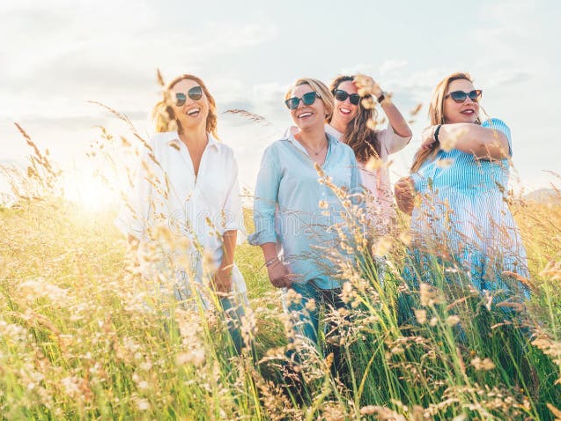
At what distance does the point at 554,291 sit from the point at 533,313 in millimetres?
1278

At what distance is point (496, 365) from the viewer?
7.35 feet

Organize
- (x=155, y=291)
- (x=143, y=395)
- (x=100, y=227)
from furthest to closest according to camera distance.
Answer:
1. (x=100, y=227)
2. (x=155, y=291)
3. (x=143, y=395)

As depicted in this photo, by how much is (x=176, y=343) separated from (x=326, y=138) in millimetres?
2163

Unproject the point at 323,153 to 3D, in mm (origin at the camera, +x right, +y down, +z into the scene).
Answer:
(327, -429, 3506)

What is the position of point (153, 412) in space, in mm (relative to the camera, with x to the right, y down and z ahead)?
(-455, 728, 1706)

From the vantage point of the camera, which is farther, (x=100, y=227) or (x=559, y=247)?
(x=100, y=227)

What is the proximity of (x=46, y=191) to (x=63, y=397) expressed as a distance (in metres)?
2.11

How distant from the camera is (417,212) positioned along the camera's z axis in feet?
9.45

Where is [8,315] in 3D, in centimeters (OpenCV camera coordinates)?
(-173, 67, 306)

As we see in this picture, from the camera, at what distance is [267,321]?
357 cm

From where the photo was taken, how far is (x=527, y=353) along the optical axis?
2269 millimetres

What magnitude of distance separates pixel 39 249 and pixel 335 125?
2.69 m

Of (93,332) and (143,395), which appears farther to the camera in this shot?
(93,332)

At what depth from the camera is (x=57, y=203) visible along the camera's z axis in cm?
350

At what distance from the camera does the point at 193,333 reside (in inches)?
70.0

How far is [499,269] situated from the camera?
2461mm

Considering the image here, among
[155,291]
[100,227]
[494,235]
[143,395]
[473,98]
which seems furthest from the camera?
[100,227]

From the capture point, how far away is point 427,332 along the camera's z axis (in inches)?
91.0

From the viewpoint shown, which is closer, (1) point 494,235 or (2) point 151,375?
(2) point 151,375

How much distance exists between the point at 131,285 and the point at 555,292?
8.20ft

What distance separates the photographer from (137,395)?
1788 mm

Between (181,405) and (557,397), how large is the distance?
71.0 inches
